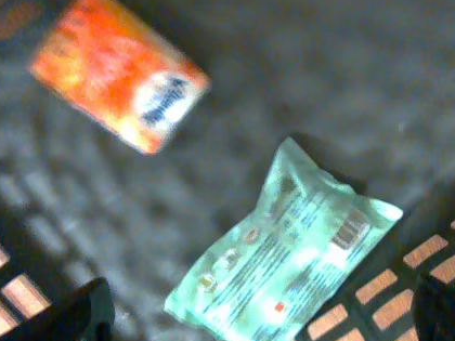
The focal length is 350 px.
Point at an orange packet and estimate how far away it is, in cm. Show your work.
Pixel: (120, 67)
Opposite edges: (57, 25), (182, 119)
Span in the image = √((182 - 57)² + (119 - 25)²) = 156 px
Real span ≈ 7.6 cm
Depth = focal length · real span / span in the image = 350 · 7.6 / 156 = 17.1 cm
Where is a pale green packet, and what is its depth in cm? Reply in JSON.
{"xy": [281, 257], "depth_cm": 20.0}
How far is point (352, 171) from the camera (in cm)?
22.3
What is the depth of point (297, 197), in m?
0.204
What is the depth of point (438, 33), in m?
0.216
